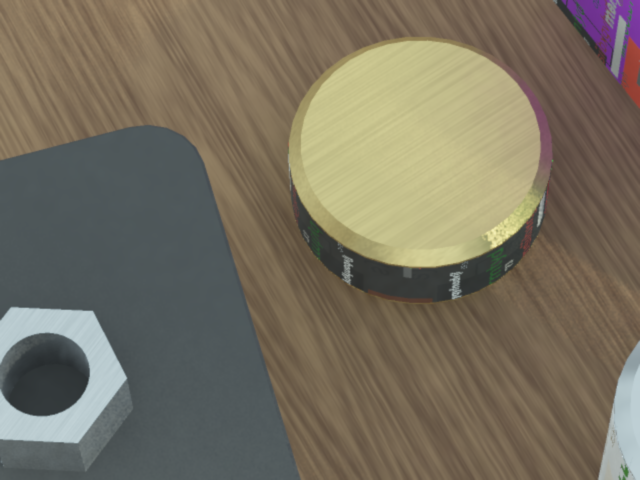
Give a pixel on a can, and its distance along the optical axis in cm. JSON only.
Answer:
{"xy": [419, 169], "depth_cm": 81.8}

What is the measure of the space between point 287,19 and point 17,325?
0.230 m

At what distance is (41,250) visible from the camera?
2.374 feet

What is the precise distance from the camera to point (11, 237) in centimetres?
72.6

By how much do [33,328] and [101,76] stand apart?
20.3cm

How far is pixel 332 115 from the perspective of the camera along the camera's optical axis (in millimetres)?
828

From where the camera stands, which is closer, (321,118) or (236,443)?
(236,443)

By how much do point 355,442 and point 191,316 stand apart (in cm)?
11.8

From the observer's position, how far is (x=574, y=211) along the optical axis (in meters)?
0.849

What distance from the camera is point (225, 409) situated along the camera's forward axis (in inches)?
27.56

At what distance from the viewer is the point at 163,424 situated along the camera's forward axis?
0.698m

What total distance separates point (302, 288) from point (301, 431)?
0.166ft

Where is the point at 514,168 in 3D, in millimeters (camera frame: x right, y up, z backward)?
(62, 23, -817)

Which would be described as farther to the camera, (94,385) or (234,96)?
(234,96)

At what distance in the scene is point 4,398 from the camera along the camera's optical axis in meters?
0.680

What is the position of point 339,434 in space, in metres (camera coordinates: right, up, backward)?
(0.006, -0.062, -0.814)

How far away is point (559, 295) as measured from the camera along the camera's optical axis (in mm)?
835

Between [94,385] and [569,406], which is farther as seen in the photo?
[569,406]
